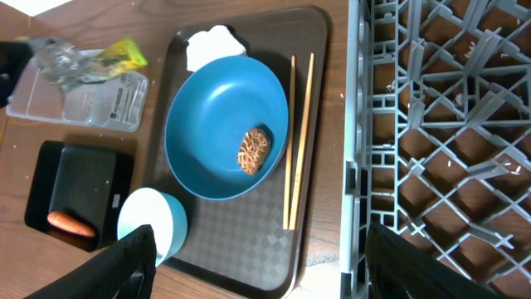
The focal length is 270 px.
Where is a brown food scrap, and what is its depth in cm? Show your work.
Position in the image: (255, 146)
Opposite edges: (243, 170), (263, 131)
Span in pixels = √((263 − 243)² + (170 − 131)²) = 44 px
True span ≈ 6.1 cm
Depth = focal length × true span / span in pixels = 270 × 6.1 / 44 = 37.4 cm
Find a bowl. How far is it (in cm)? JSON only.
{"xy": [229, 100], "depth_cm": 42.6}
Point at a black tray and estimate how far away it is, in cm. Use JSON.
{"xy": [238, 253], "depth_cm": 38.1}
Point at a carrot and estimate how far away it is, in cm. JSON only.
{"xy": [61, 220], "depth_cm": 54.5}
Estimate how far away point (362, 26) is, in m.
0.282
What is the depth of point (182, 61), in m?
0.495
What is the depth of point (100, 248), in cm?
47.2
